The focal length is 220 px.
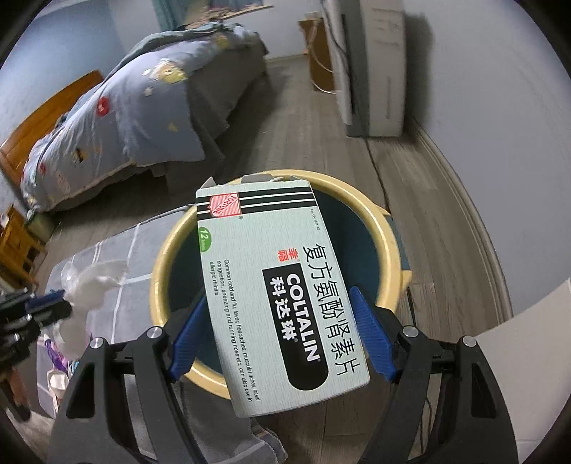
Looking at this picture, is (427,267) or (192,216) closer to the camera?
(192,216)

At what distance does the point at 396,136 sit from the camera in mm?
729

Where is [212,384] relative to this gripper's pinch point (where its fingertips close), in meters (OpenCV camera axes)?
(-0.057, 0.085, 0.010)

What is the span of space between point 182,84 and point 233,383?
2.027ft

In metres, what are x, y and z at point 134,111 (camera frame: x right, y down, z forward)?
(-0.432, -0.357, 0.455)

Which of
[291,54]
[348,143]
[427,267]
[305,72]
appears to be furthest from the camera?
[291,54]

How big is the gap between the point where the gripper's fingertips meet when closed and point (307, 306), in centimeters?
3.1

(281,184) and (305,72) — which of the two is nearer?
(281,184)

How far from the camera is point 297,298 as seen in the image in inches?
3.97

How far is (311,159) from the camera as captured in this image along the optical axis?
726 mm

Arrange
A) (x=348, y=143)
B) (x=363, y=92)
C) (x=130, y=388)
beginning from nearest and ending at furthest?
1. (x=130, y=388)
2. (x=363, y=92)
3. (x=348, y=143)

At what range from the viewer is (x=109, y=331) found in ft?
0.722

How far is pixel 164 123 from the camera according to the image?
485mm

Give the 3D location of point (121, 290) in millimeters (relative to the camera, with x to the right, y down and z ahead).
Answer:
(-244, 86, 258)

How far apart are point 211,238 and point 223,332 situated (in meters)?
0.047

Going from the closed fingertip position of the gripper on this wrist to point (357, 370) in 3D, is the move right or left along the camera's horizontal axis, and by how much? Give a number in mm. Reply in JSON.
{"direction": "right", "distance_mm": 36}

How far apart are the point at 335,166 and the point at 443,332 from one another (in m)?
0.566

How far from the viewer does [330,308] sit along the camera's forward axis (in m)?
0.101

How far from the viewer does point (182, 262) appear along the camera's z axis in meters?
0.250

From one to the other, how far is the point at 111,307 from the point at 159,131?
48.3 cm

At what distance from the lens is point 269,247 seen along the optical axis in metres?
0.110

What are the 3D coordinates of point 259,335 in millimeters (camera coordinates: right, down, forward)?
(-10, 46, 91)

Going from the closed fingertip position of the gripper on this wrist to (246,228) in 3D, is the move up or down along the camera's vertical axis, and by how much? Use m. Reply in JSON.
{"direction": "up", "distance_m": 0.039}

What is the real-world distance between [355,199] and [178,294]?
228 mm

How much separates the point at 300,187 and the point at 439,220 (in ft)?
1.752

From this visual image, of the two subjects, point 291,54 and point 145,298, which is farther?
point 291,54

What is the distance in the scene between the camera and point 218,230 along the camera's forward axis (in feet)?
0.360
